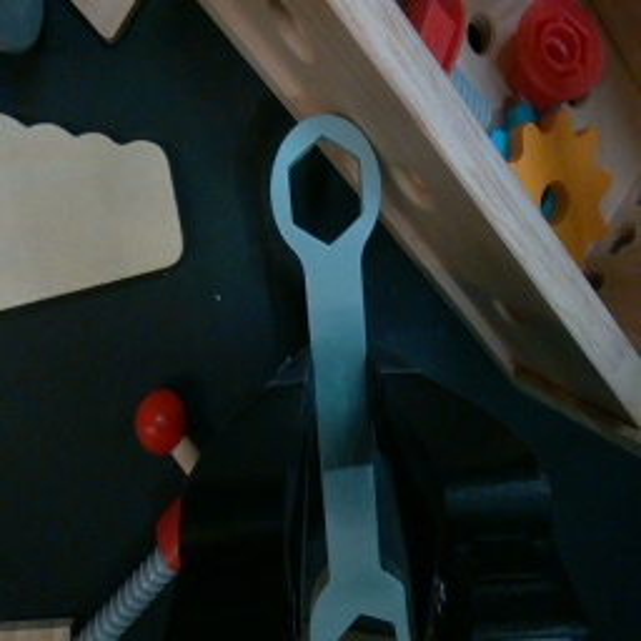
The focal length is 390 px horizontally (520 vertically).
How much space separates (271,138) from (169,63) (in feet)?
0.142

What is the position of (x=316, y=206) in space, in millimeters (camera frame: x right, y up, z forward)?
(-2, 35, 165)

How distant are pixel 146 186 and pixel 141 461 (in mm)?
83

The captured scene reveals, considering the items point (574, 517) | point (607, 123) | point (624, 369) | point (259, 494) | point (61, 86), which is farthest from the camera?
point (574, 517)

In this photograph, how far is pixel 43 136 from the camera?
0.140 meters

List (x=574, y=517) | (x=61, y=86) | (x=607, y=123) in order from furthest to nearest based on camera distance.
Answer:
(x=574, y=517)
(x=607, y=123)
(x=61, y=86)

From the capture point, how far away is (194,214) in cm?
15.6

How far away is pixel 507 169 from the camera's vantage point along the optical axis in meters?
0.103

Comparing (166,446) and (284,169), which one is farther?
(166,446)

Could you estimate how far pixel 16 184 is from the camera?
0.459ft

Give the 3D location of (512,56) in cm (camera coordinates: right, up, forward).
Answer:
(7.6, 7.8, 15.5)

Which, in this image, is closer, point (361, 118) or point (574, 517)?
point (361, 118)

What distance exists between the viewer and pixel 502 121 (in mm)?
162

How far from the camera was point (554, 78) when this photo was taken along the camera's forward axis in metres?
0.146

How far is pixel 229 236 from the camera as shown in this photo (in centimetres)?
15.9

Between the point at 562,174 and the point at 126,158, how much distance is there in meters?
0.167

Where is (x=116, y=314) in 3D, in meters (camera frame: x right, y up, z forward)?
(-0.081, 0.001, 0.154)

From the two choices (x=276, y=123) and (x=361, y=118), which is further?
(x=276, y=123)

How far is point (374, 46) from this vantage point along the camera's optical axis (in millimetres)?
93

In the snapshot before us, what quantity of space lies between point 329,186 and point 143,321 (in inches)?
3.37

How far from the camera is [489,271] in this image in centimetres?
12.9

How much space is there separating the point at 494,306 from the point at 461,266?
0.018 metres
